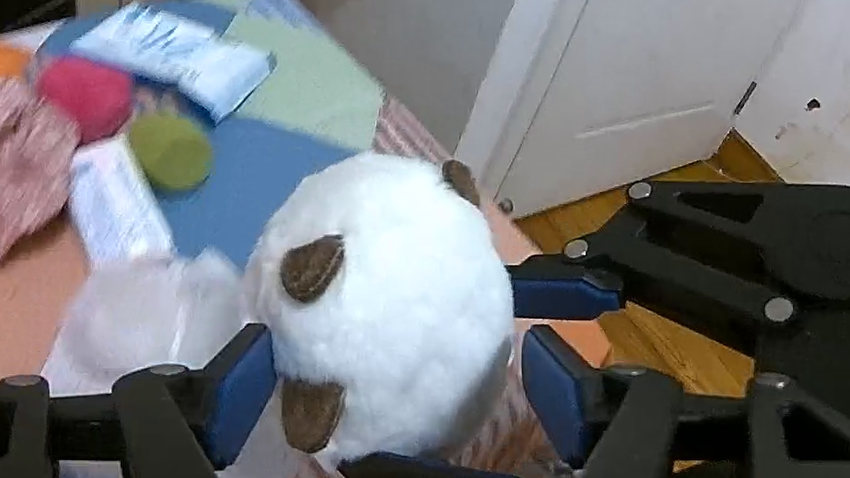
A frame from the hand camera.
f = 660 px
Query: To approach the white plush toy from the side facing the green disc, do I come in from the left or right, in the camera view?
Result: Left.
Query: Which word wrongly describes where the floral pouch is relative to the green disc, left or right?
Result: Right.
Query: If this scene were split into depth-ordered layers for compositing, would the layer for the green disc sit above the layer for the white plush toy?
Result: No.
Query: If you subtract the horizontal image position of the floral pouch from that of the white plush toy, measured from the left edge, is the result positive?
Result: Yes.
